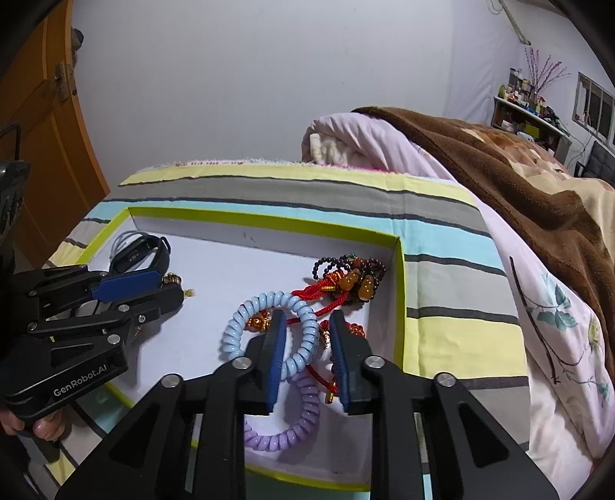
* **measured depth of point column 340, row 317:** 111 millimeters.
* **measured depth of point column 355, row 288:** 144 millimeters.
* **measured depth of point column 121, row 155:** 894 millimeters.
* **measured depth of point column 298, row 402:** 112 millimeters.
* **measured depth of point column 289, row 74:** 901 millimeters.
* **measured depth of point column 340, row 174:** 276 millimeters.
